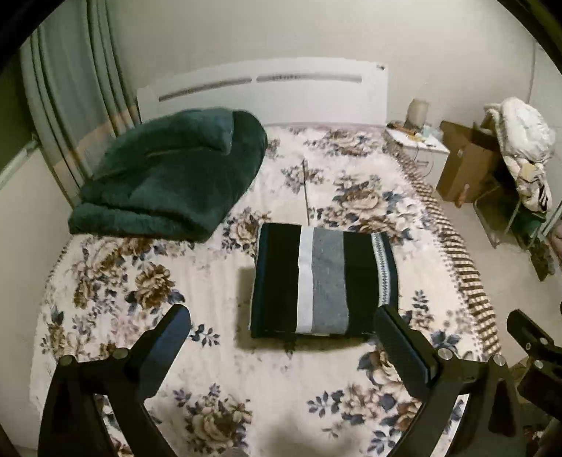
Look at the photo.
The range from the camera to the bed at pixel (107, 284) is 23.6 in.
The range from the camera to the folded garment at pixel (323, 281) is 16.9 in.
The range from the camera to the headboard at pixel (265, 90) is 51.0 in.
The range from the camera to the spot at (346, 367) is 17.0 in.
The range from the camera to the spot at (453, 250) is 24.2 in.
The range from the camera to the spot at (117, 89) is 42.4 in.
